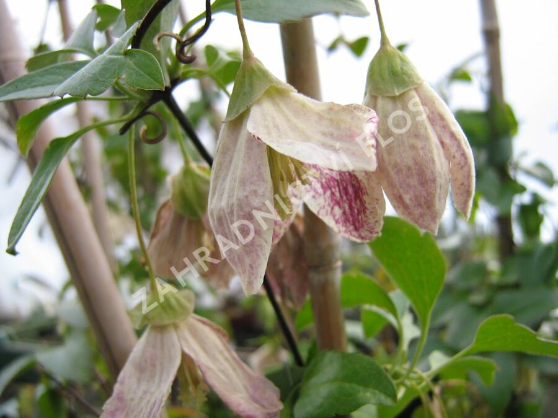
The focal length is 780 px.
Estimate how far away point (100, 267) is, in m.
0.26
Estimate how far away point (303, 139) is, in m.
0.17
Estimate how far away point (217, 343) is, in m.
0.22
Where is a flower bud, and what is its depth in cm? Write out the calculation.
Position in the image: (417, 142)
Opposite edges: (384, 44), (436, 231)
Size in the image = √((436 - 384)² + (231 - 44)²) = 194 px
Real size ≈ 4.6 cm
Depth = focal length · real size / size in the image = 780 · 4.6 / 194 = 18.5 cm
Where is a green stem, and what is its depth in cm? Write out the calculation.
Position in the image: (136, 206)
Opposite edges: (129, 130), (151, 290)
Size in the image = √((151 - 129)² + (290 - 130)²) = 162 px
Real size ≈ 4.5 cm
Depth = focal length · real size / size in the image = 780 · 4.5 / 162 = 21.7 cm
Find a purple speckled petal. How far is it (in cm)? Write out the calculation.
Position in the image: (242, 203)
Opposite edges: (235, 119), (249, 293)
Size in the image = √((249 - 235)² + (293 - 119)²) = 175 px
Real size ≈ 3.9 cm
Depth = focal length · real size / size in the image = 780 · 3.9 / 175 = 17.4 cm
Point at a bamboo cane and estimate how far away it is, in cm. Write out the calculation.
Position in the image: (313, 225)
Opposite edges: (296, 24), (333, 348)
Size in the image = √((333 - 296)² + (348 - 24)²) = 326 px
Real size ≈ 9.8 cm
Depth = focal length · real size / size in the image = 780 · 9.8 / 326 = 23.4 cm
